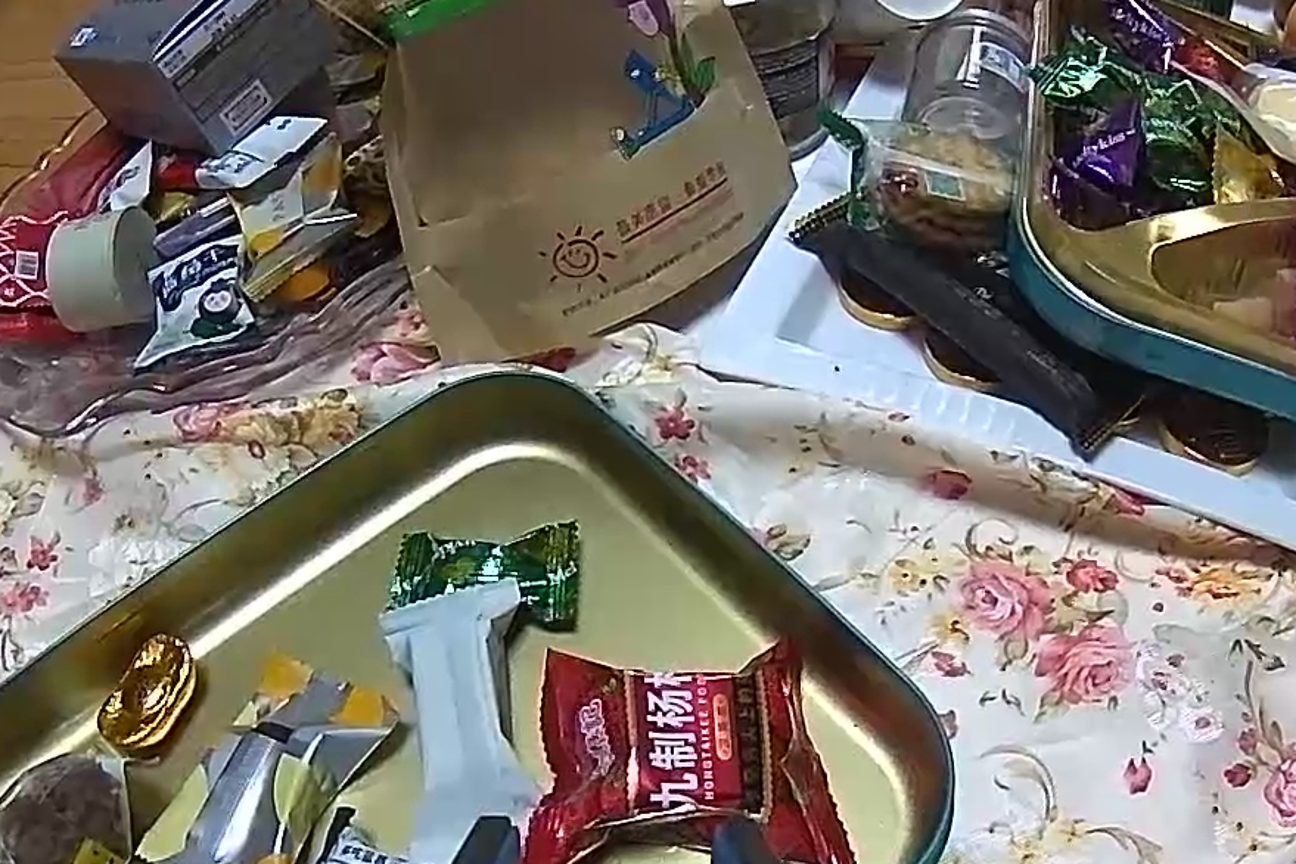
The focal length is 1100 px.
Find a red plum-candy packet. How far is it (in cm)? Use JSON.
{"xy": [690, 767], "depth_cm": 25.9}
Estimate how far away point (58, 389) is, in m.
0.368
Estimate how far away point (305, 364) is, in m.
0.371
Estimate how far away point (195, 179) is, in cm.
41.3
